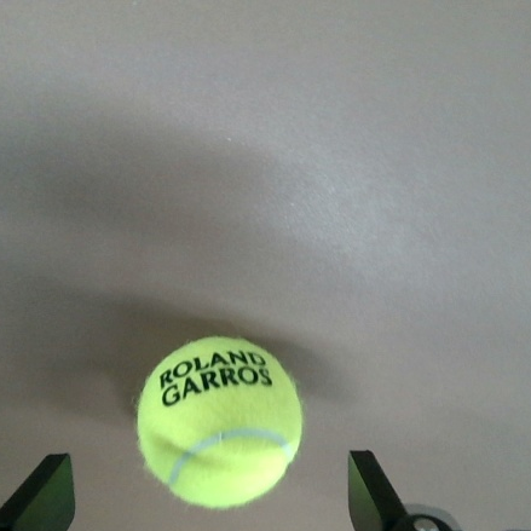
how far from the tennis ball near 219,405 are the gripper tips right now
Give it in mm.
around 20 mm

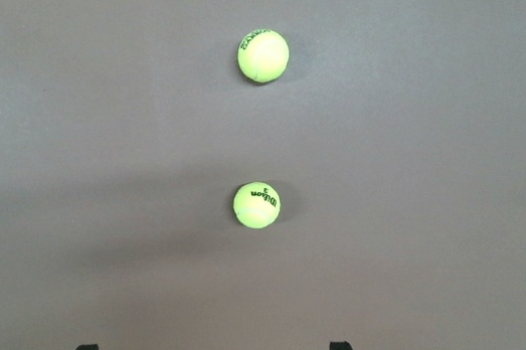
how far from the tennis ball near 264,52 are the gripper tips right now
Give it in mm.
around 425 mm

